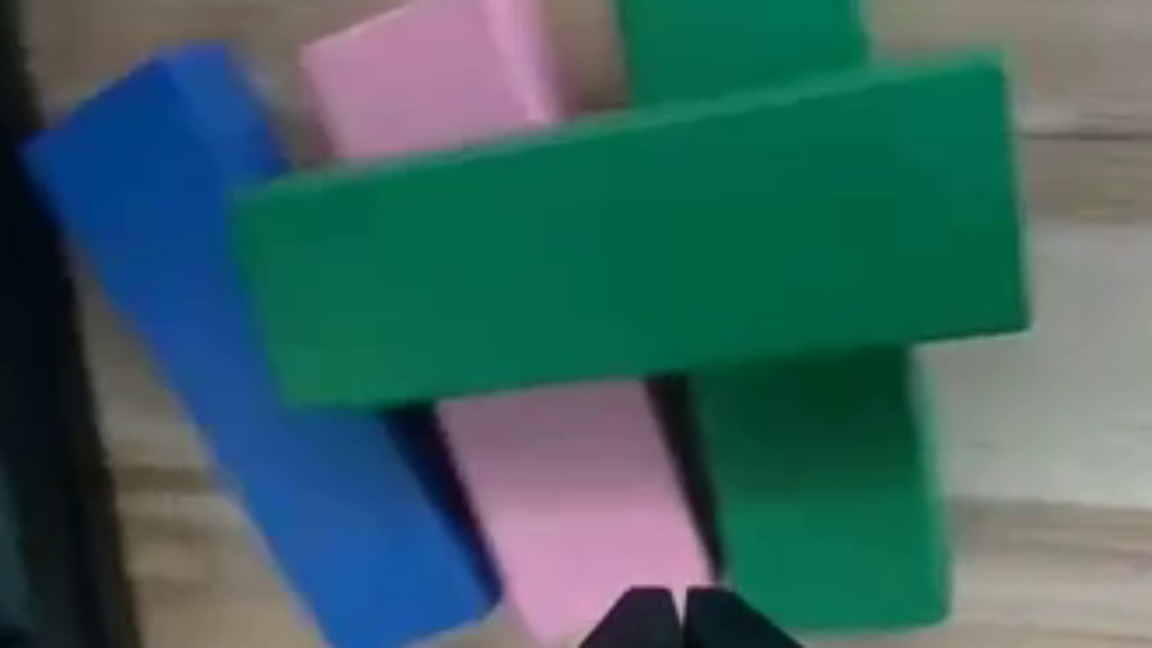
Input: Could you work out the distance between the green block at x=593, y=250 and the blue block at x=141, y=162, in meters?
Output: 0.061
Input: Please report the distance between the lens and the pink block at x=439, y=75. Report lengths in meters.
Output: 0.117
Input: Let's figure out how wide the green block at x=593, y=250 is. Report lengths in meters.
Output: 0.024
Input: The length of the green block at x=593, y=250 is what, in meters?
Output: 0.077
